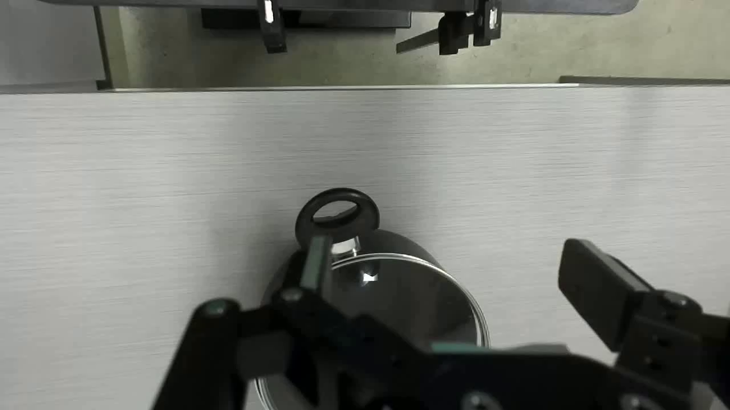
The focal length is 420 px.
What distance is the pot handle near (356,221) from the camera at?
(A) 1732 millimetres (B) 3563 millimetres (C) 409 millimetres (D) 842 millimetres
(C)
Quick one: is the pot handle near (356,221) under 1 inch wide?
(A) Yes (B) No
(B)
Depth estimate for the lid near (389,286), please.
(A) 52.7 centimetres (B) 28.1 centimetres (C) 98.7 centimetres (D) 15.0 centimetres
(A)
